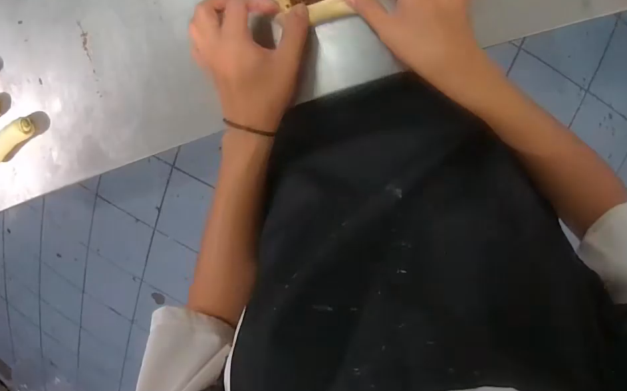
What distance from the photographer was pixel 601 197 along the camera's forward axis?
31.5 cm

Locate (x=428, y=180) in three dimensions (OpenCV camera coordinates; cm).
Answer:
(8.7, -1.0, 30.1)

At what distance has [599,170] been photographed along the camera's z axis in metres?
0.309

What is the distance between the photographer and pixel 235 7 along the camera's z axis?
31.1 centimetres

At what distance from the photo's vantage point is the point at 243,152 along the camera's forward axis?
0.344 meters

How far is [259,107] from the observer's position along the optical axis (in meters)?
0.327

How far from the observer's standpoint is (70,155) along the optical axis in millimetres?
444

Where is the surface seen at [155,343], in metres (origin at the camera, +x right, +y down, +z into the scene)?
(-0.130, 0.126, 0.308)

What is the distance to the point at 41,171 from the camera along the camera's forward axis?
462mm

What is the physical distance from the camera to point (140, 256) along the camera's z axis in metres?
1.624

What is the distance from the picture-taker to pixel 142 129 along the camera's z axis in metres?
0.417
